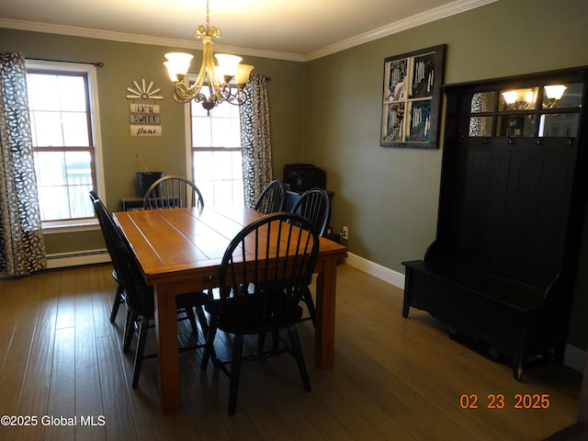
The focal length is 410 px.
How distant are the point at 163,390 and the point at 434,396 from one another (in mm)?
1392

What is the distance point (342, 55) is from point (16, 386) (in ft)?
12.8

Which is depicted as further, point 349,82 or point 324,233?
point 349,82

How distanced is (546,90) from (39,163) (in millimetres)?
4333

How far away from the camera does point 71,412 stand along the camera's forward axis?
1985mm

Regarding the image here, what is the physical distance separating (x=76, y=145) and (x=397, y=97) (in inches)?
125

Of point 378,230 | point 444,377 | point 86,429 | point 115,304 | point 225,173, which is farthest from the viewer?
point 225,173

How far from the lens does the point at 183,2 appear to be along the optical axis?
3053 mm

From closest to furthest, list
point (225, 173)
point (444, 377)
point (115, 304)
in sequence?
1. point (444, 377)
2. point (115, 304)
3. point (225, 173)

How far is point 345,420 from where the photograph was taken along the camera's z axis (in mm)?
1961

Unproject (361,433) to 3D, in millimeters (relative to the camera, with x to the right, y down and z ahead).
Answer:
(311, 979, 1875)

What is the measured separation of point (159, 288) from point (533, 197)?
2.26 m

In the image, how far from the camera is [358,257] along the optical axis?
4324mm

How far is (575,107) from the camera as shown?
7.43ft

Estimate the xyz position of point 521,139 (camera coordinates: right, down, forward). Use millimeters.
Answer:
(1442, -516, 2584)

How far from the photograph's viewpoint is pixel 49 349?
8.50 feet

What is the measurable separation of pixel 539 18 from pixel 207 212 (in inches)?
102

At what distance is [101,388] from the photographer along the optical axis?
2.19 metres

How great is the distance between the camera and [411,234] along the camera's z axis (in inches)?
142

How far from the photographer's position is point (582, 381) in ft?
6.91

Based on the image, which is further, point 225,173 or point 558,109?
point 225,173

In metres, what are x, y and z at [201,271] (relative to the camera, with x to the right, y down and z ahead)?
(-0.42, 0.23, 1.87)

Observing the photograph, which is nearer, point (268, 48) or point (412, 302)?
point (412, 302)
